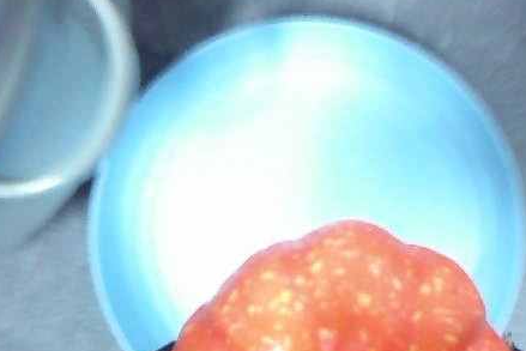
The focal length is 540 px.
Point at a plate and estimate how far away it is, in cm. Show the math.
Location: (289, 127)
Edges: (91, 199), (514, 164)
Size in the image = sqrt((514 - 91)**2 + (199 - 164)**2) = 424 px
Actual size ~ 19.5 cm
Depth = focal length * actual size / size in the image = 540 * 19.5 / 424 = 24.8 cm
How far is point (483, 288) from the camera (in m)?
0.275
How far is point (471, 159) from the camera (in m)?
0.268
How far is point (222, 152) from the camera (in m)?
0.267
